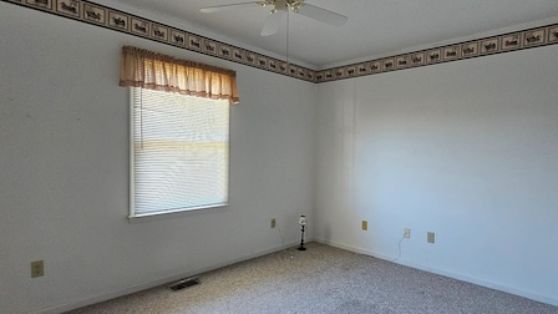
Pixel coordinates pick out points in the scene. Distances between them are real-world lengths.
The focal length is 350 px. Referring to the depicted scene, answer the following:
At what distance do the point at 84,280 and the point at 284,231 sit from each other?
90.8 inches

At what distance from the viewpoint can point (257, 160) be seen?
4.08 m

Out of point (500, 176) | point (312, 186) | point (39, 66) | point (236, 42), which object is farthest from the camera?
point (312, 186)

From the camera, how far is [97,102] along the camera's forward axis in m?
2.88

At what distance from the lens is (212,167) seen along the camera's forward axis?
12.0 feet

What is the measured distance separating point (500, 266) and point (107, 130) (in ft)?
12.4

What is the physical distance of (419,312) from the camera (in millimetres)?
2716

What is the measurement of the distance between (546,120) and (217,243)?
11.0ft

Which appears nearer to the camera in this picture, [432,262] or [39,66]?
[39,66]

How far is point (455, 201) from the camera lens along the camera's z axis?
349 cm

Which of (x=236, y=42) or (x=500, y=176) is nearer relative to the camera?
(x=500, y=176)

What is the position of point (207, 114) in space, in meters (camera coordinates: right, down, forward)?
(-0.73, -0.44, 3.59)

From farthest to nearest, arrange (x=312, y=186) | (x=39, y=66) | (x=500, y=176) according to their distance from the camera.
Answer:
(x=312, y=186) → (x=500, y=176) → (x=39, y=66)

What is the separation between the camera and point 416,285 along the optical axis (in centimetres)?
324

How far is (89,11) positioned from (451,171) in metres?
3.61

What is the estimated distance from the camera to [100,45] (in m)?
2.89

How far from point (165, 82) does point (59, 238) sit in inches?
60.7

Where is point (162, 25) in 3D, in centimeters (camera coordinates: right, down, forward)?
(-105, -119, 324)

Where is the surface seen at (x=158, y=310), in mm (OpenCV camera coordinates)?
(-953, 1231, 2752)

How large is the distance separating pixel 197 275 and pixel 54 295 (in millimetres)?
1222

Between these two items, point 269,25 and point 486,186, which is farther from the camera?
point 486,186

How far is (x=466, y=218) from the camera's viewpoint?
134 inches

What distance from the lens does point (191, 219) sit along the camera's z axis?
3489 millimetres
